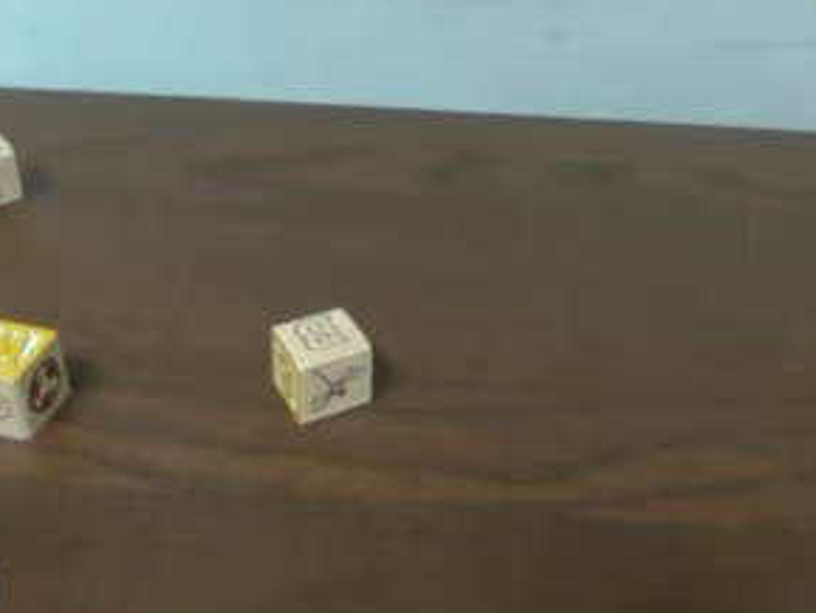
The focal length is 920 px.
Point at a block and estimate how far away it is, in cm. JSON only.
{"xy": [317, 343], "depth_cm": 35.4}
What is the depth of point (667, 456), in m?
0.351
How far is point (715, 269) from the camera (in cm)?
47.0
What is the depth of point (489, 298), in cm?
43.7
